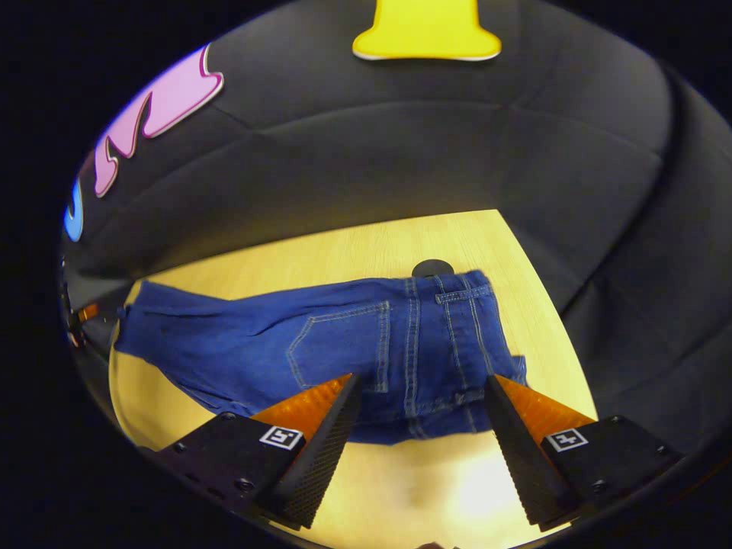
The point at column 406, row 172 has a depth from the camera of 29.3 cm.
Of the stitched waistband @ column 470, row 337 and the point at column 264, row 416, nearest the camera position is the point at column 264, row 416.
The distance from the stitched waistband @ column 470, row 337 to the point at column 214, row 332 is 33.8 cm.
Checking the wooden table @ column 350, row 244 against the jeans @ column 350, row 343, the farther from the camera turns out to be the wooden table.
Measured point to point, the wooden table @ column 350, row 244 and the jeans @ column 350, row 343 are 19.6 cm apart.
